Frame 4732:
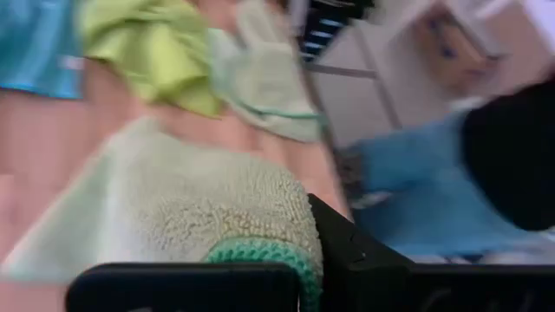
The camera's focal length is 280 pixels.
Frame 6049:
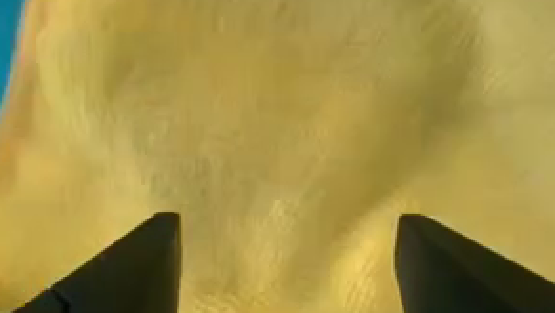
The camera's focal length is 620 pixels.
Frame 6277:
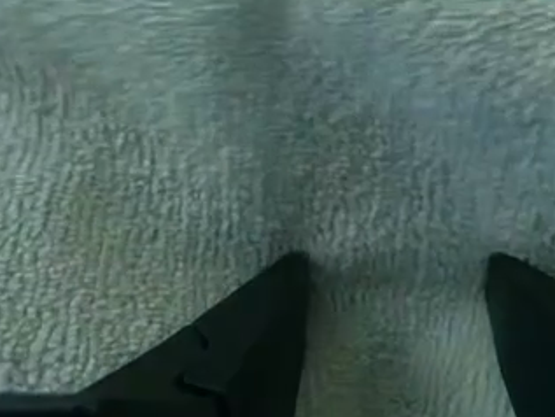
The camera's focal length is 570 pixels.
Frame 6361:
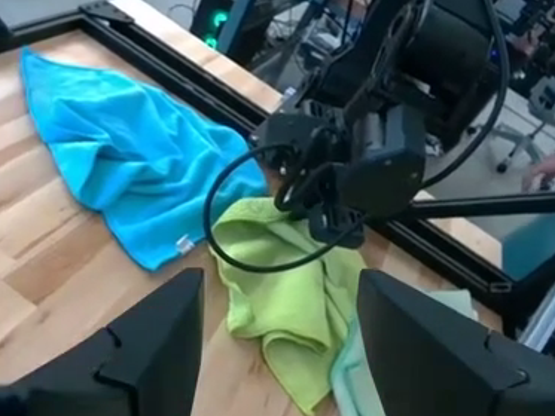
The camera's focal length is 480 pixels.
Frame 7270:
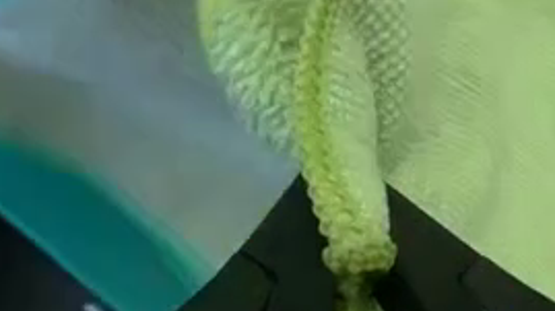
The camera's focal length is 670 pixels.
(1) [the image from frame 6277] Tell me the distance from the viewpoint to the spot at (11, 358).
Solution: Looks like 10.8 cm.
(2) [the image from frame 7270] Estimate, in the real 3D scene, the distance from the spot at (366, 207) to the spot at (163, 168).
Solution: ~13.5 cm
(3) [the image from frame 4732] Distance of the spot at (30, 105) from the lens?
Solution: The camera is 32.5 cm from the spot at (30, 105).
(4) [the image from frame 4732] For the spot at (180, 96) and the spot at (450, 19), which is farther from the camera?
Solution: The spot at (450, 19) is deeper.
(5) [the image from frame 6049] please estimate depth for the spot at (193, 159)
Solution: Looks like 14.0 cm.
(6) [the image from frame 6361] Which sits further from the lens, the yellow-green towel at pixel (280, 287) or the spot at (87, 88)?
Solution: The spot at (87, 88) is the more distant one.
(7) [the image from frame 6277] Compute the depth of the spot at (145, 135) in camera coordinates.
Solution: Roughly 10.5 cm.
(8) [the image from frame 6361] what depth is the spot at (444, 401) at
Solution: The depth is 7.3 cm.
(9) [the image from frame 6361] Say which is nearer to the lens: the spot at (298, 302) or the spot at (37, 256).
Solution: The spot at (37, 256), it seems.
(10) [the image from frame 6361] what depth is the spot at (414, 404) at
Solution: Roughly 8.2 cm.
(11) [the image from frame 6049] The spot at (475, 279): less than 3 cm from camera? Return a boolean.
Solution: False
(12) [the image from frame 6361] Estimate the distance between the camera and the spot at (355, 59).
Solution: It's about 58.6 cm away.
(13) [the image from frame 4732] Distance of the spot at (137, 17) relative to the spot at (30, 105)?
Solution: About 19.1 cm apart.
